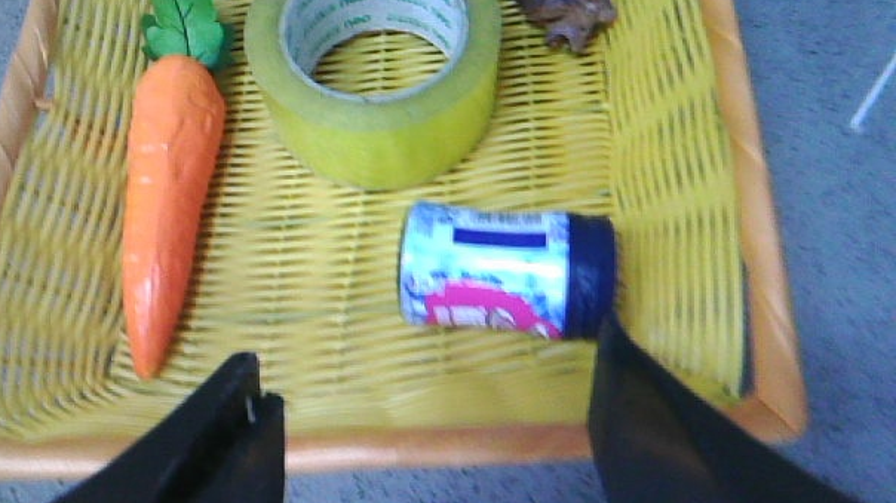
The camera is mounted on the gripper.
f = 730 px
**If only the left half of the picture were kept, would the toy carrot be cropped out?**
no

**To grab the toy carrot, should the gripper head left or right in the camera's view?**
left

